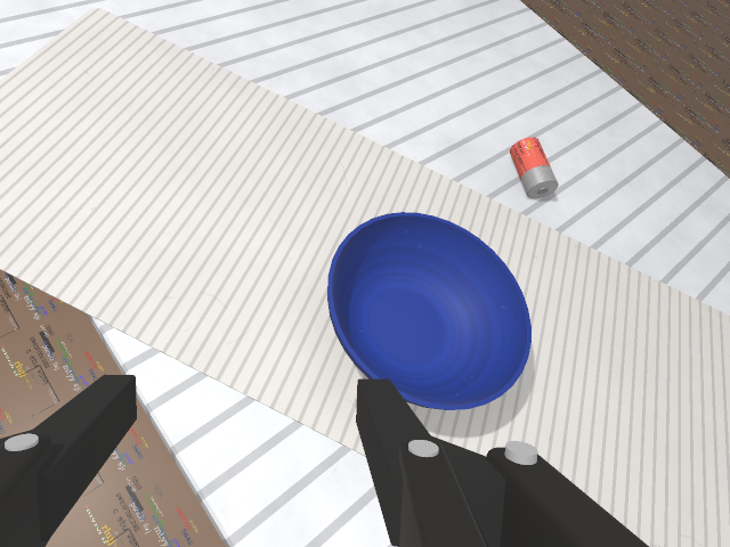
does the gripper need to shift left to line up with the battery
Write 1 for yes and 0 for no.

0

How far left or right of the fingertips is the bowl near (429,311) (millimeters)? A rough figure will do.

110 millimetres right.

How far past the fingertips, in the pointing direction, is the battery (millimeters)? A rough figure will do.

Approximately 332 millimetres.

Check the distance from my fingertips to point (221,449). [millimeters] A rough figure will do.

Approximately 194 millimetres.

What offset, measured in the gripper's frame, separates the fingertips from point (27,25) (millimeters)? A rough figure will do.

214 millimetres left, 193 millimetres up, 338 millimetres forward.

